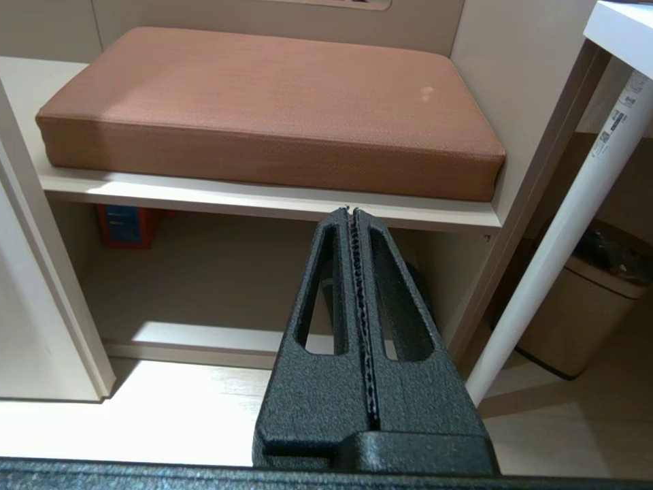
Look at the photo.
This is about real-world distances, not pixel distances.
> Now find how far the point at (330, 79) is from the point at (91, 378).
689 millimeters
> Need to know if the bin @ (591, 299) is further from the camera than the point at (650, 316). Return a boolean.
False
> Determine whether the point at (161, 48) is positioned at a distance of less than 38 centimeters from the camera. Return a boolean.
False
